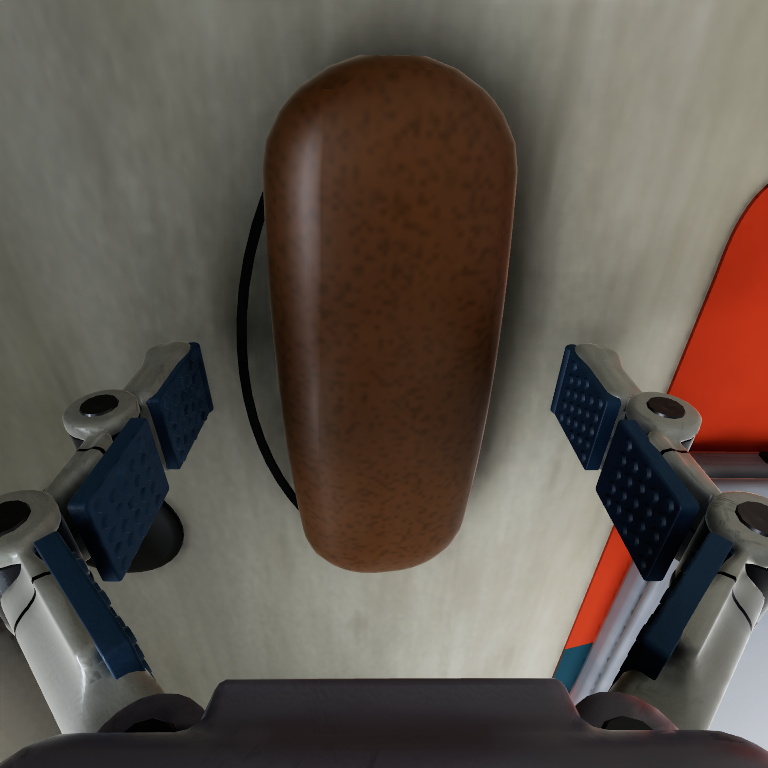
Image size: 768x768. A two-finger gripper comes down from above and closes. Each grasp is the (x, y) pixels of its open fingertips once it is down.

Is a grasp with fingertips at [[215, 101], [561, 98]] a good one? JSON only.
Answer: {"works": false, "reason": "slips"}

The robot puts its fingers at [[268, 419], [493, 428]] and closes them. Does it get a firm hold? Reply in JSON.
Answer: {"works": true}

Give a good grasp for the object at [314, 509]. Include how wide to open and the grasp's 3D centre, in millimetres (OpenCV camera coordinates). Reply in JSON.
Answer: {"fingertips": [[254, 349], [517, 350]], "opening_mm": 81, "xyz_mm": [1, -10, 152]}

